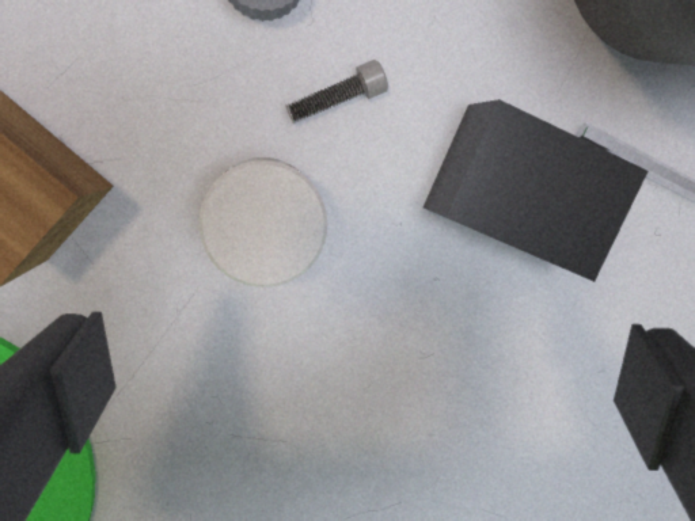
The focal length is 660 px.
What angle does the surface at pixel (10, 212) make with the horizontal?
0 degrees
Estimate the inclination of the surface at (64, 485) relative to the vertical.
90 degrees
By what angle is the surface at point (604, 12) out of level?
81 degrees
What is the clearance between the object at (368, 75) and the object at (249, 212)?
1.0 centimeters
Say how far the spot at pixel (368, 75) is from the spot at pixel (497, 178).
4.4 centimeters
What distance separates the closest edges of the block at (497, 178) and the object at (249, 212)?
3.1 centimeters
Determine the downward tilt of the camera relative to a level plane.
77 degrees
